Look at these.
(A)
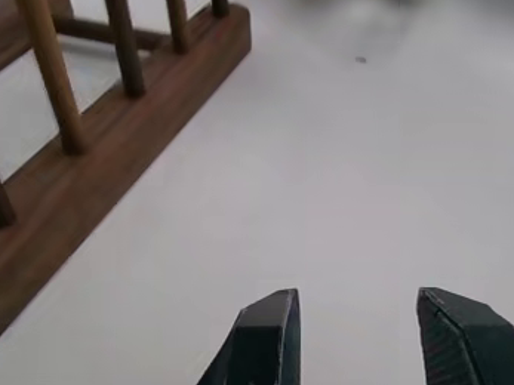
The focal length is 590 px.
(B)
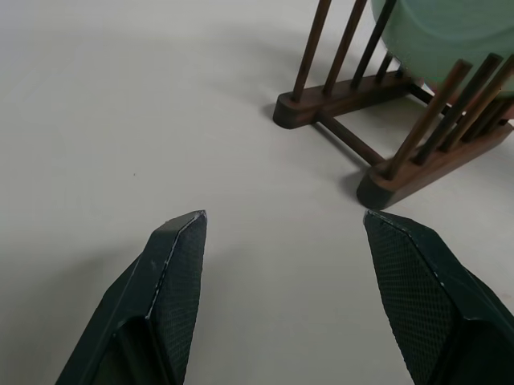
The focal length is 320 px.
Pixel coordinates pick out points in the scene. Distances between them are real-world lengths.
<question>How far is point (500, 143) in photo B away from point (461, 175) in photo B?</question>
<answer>0.082 m.</answer>
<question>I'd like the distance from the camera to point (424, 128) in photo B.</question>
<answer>0.185 m.</answer>
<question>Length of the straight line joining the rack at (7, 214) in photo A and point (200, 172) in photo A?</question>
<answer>0.070 m.</answer>
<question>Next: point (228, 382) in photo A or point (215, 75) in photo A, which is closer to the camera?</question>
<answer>Point (228, 382) in photo A.</answer>
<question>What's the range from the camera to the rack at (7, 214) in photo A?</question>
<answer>0.183 m.</answer>
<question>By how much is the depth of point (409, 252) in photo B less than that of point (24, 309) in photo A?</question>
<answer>0.105 m.</answer>
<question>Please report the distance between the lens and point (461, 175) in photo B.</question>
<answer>0.264 m.</answer>
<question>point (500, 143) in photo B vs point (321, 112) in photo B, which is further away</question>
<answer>Point (500, 143) in photo B.</answer>
